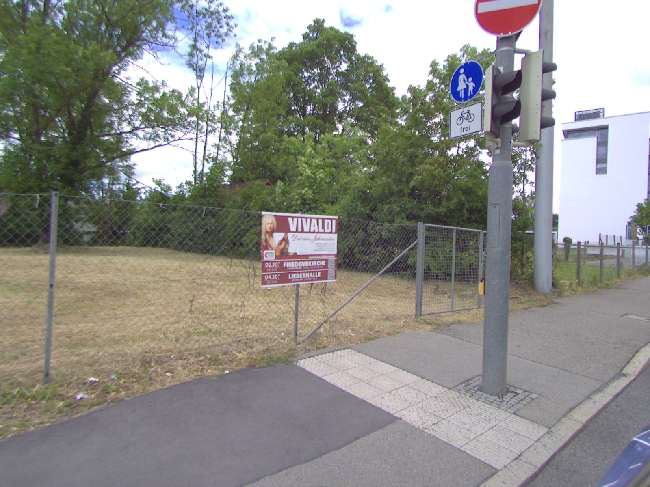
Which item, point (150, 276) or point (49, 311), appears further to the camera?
point (150, 276)

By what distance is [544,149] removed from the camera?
384 inches

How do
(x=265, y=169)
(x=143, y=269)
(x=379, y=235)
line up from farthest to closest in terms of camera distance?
(x=265, y=169) → (x=379, y=235) → (x=143, y=269)

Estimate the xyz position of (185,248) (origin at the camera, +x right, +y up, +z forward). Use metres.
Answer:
(-6.67, -0.22, 19.27)

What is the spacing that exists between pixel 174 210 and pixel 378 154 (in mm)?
18003

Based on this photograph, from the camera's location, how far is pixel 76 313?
19.6 ft

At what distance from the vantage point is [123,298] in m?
7.11

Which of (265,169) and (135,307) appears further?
(265,169)

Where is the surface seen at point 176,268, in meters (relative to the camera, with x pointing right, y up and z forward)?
(-4.01, -0.64, 10.92)

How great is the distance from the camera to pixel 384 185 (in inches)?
458

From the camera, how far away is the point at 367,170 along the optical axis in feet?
43.7

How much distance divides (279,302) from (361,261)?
16.2ft

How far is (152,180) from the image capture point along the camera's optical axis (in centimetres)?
2556

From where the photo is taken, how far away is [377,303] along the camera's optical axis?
8071 millimetres

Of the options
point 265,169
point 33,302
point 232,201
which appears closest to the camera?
point 33,302

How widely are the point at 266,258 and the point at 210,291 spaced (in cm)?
380

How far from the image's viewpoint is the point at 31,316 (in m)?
5.76

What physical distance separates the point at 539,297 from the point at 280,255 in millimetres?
6984

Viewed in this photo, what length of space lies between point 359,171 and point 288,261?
1073 centimetres

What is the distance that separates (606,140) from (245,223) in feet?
273

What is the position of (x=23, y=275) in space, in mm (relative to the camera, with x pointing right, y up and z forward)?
(-6891, -703, 9171)

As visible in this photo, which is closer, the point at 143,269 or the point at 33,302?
the point at 33,302

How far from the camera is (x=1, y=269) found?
33.2ft
